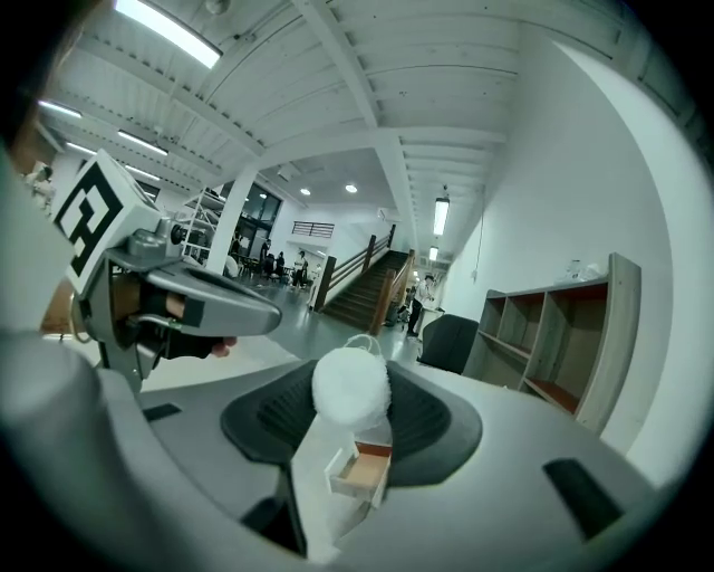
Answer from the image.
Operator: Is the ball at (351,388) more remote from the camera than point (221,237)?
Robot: No.
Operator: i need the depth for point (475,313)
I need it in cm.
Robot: 145.5 cm.
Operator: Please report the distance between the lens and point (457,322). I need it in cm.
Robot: 104.0 cm.
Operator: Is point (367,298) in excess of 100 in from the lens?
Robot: Yes.
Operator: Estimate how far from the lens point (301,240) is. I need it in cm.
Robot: 568.1 cm.
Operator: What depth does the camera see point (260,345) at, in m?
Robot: 1.702 m.
